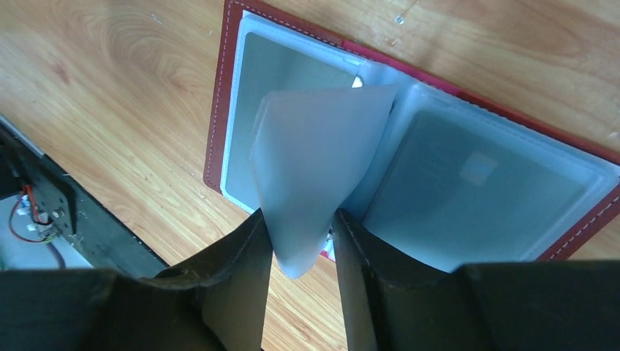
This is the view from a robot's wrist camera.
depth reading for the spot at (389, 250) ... 0.089 meters
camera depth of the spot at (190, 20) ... 0.150 meters
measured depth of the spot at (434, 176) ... 0.112 meters
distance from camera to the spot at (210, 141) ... 0.178 meters
